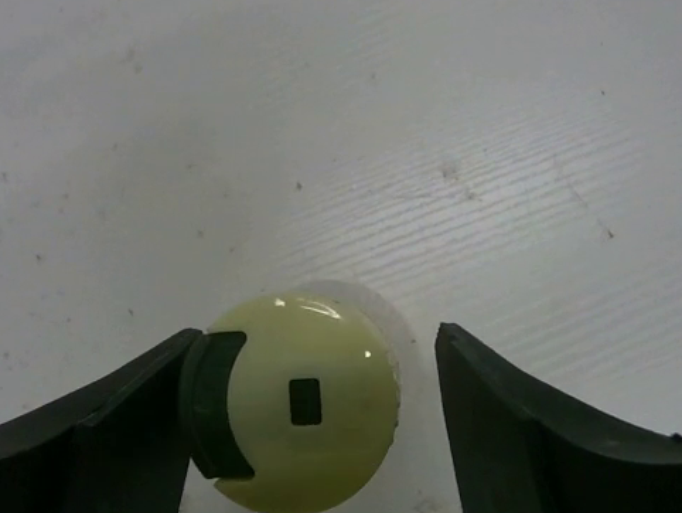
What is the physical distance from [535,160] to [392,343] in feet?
0.304

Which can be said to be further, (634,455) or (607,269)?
(607,269)

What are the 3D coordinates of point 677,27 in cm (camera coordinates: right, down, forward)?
(13.5, -9.2, 22.4)

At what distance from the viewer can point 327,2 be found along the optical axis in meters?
0.239

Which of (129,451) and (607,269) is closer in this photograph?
(129,451)

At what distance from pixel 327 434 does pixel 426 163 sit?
0.140m

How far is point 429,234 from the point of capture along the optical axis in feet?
0.733

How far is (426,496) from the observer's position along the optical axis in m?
0.212

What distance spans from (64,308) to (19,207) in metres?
0.050

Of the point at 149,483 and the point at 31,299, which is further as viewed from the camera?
the point at 31,299

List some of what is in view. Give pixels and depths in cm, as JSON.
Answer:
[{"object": "white counter", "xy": [478, 92], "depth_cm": 22.8}, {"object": "cream-capped bottle", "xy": [297, 411], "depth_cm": 11.5}]

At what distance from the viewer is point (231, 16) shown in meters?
0.242

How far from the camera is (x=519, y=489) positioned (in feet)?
0.263

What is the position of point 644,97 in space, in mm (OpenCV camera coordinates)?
(121, -64, 222)

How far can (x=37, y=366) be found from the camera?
232 millimetres

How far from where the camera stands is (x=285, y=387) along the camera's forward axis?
0.380 ft

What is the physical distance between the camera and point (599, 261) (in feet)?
0.709
